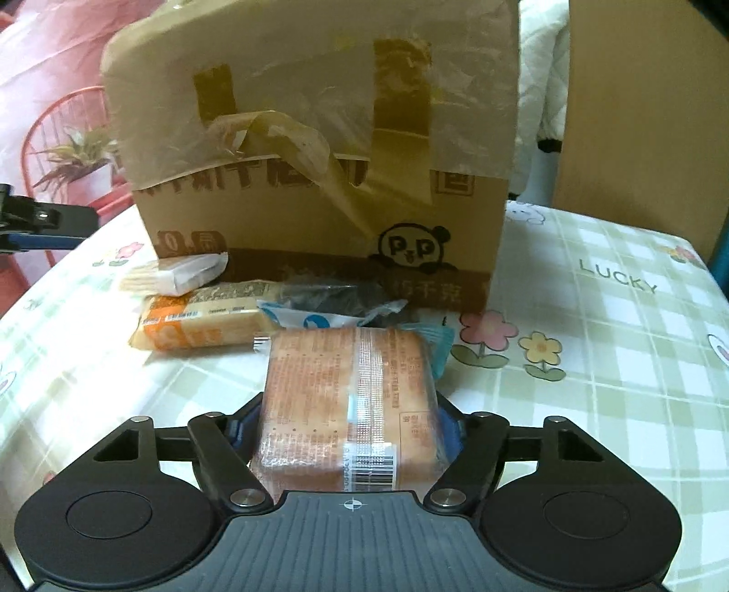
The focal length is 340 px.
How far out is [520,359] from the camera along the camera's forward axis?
19.4 cm

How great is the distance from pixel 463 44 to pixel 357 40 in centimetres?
5.2

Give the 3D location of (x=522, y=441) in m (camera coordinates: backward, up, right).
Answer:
(-0.079, -0.034, 0.046)

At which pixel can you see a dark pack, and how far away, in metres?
[333, 296], 0.219 metres

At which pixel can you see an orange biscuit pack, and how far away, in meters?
(346,401), 0.117 meters

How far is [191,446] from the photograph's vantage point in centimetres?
8.1

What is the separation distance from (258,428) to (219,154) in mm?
173

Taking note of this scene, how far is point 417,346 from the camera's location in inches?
5.38

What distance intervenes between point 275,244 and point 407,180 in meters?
0.126

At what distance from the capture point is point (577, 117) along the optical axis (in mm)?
381

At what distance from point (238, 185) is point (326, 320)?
10.8cm

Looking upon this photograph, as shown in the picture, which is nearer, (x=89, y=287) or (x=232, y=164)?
(x=232, y=164)

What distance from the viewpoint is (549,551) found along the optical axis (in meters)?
0.038

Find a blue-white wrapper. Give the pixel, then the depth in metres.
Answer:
(315, 319), 0.199 metres

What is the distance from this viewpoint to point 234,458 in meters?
0.071

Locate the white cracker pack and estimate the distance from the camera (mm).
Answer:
(178,273), 219 mm

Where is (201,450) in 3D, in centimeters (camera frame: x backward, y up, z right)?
(-7.3, -3.3, -3.6)

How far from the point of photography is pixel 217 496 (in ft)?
0.188

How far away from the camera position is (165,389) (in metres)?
0.201

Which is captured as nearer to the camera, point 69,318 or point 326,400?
point 326,400
